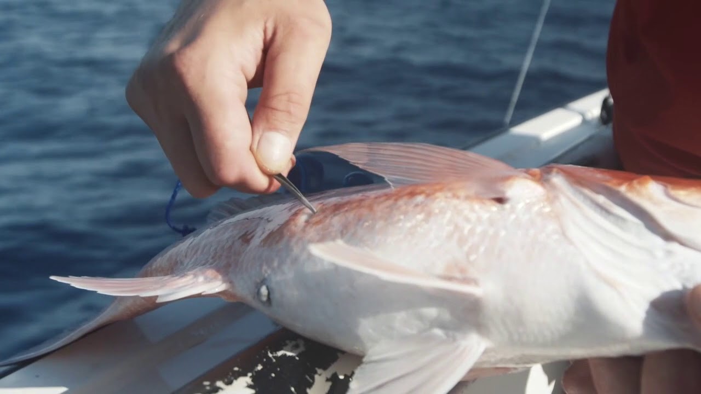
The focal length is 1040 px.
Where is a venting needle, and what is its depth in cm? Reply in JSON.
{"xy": [294, 191], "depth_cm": 45.4}
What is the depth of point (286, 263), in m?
0.444
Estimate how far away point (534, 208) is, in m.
0.416
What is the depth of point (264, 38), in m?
0.440
